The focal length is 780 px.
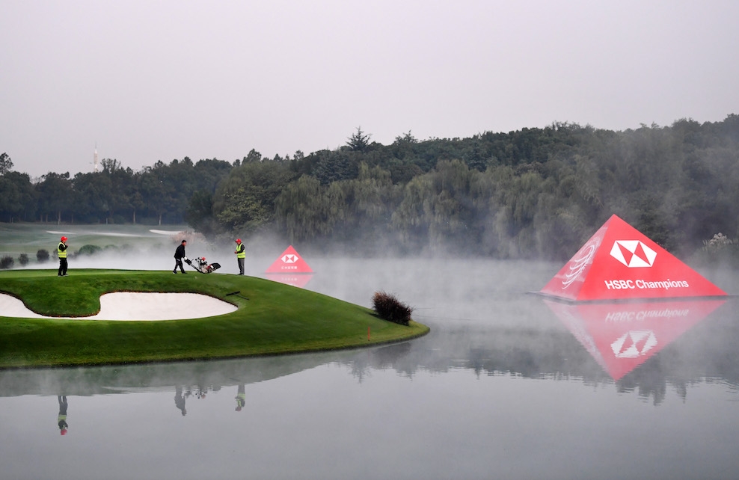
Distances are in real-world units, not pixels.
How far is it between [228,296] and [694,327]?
57.0ft

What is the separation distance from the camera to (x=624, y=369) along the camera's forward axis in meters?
19.9

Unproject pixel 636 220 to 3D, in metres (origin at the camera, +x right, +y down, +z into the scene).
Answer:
(25.39, -1.88, 74.50)

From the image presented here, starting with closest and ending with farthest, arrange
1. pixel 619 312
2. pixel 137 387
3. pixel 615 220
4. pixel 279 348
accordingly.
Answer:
pixel 137 387
pixel 279 348
pixel 619 312
pixel 615 220

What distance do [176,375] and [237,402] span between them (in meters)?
3.42

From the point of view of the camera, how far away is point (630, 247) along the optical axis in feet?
135

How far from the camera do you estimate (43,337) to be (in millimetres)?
20203

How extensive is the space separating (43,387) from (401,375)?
8001mm

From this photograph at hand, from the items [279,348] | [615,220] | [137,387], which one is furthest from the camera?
[615,220]

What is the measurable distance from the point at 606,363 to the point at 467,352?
13.1 feet

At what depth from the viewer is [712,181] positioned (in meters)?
75.9

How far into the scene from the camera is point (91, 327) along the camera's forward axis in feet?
69.5

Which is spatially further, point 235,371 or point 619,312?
point 619,312

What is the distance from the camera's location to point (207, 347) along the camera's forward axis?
21.5 metres

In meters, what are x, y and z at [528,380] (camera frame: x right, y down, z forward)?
(3.72, 3.28, 18.38)

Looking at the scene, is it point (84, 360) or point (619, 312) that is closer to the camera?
point (84, 360)

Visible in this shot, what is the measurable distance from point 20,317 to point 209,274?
811cm

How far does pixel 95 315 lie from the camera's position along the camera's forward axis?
76.4 feet

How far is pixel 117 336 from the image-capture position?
21.0 m

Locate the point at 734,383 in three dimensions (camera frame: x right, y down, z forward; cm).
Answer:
(848, 335, 1825)

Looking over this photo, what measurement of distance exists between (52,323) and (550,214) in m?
61.1

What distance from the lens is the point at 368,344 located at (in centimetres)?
2425

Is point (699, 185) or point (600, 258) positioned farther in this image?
point (699, 185)
